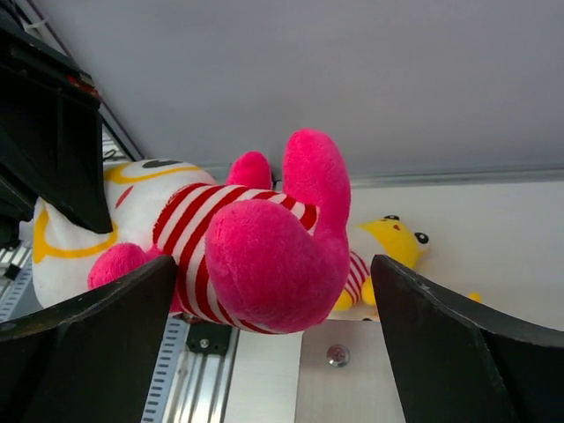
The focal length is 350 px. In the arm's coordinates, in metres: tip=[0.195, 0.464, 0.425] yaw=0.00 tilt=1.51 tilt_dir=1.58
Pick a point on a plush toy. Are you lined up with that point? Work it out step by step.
Plush toy: at (259, 253)
Where the gripper would land if lowered vertically: (273, 261)
Error right in the picture: about 0.001 m
Error up in the picture: about -0.015 m, after correcting for the viewing angle (in raw pixels, the point is above the landing spot)
Picture right, in the arm's axes = (cos(yaw), sin(yaw)) = (cos(0.00), sin(0.00)) = (1.000, 0.000)
Picture up, in the arm's axes = (-sin(yaw), cos(yaw)) = (0.000, 1.000)
Move = error right * picture right + error up * picture up = 0.001 * (1.000, 0.000) + (-0.015) * (0.000, 1.000) = (0.001, -0.015) m
Goal = tip + move = (0.195, 0.464) + (0.001, -0.015) = (0.196, 0.449) m
Length of the move = sqrt(0.001^2 + (-0.015)^2) = 0.015 m
Lined up (within 0.02 m)? 0.015 < 0.02, so yes
